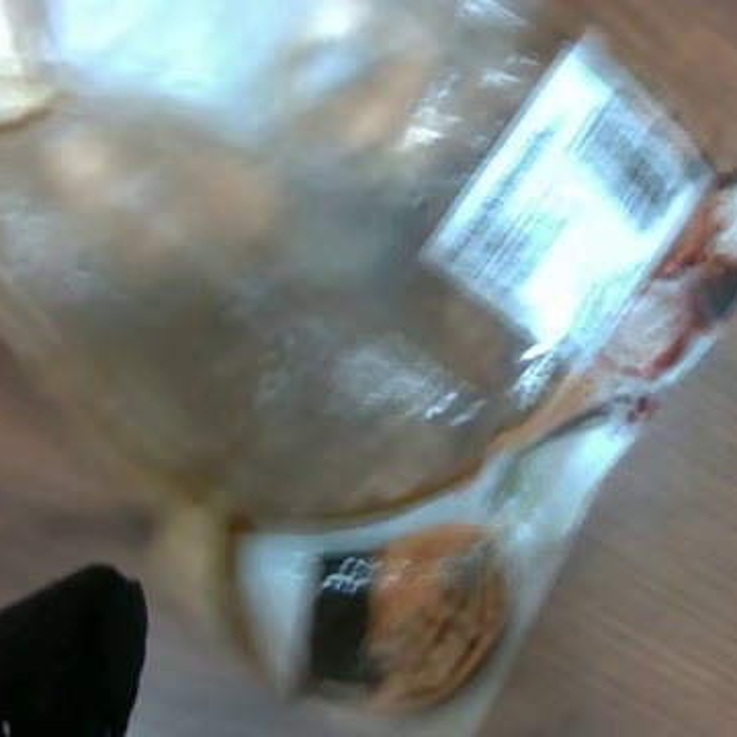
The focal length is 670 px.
**Which way is the white barcode label at column 566, row 218 from the fingertips, left or right, and how far? Roughly is fine. Say it as you would aloud.**
Right twenty-one millimetres

**How far forward along the gripper's axis does the white barcode label at column 566, row 218 sit relative to the gripper's fingertips? Roughly is fine. Say it as you would aloud.**
Fifty millimetres

**how far is the white barcode label at column 566, row 218 off the gripper line vertically in the hand cam
Roughly is fine. Say it as you would aloud.**
Up forty-four millimetres

